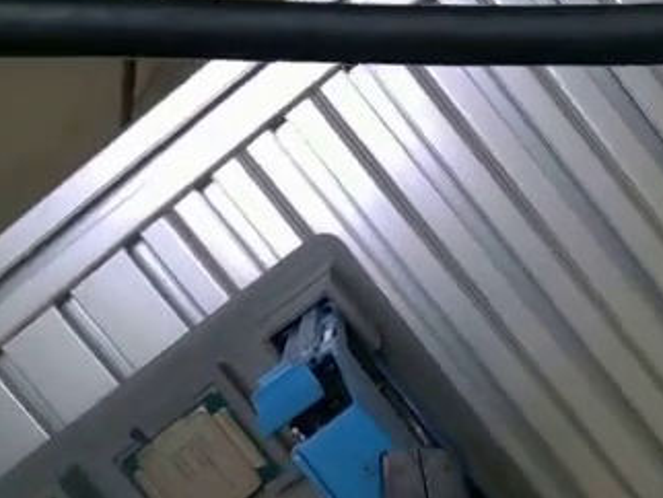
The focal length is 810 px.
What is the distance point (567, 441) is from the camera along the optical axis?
0.35 meters

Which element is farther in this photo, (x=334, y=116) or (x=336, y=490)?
(x=334, y=116)

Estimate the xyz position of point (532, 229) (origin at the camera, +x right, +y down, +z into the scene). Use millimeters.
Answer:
(86, -8, 345)

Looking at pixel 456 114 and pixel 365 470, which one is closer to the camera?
pixel 365 470

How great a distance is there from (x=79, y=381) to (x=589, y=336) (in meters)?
0.22

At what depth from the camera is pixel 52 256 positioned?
1.158 feet

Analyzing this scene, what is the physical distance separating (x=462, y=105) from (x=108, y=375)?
19.1 cm

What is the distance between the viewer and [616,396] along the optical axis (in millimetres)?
349

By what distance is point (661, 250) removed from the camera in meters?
0.34

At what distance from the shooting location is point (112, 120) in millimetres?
1196

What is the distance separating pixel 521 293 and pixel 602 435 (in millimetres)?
73

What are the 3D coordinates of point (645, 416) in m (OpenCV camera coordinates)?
(0.138, 0.074, 0.350)

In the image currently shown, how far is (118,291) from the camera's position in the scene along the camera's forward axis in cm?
35.1

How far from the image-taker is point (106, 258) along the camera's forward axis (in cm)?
35.2

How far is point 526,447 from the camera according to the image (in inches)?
13.85

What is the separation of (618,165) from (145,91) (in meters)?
0.90

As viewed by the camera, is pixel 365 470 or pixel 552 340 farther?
pixel 552 340

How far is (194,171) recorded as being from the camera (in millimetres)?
347

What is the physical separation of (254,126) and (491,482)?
183 mm

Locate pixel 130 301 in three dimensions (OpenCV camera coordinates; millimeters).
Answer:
(-86, 23, 351)

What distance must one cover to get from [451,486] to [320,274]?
0.628 ft
